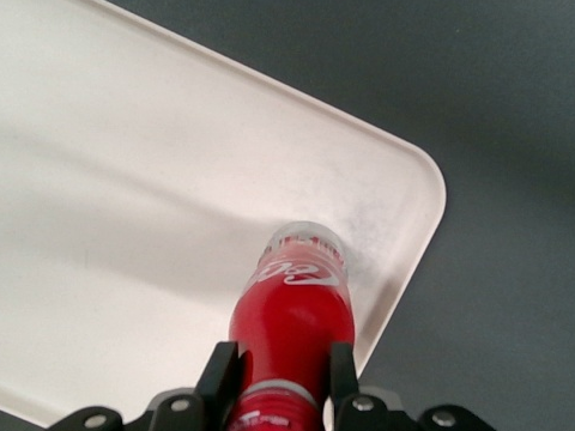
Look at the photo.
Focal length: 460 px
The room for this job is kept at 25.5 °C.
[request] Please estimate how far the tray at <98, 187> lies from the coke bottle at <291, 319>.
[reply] Around 18.5cm.
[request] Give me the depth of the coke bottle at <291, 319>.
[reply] Around 15.8cm.
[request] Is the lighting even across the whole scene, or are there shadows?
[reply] Uneven, with soft shadows
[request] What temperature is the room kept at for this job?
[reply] 25.5 °C
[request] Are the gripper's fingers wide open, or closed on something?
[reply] Closed on something
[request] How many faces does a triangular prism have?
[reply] A triangular prism has five faces.
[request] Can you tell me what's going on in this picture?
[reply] A red bottle with white lettering sits between black gripper fingers over a cream-white tray on a dark grey surface.
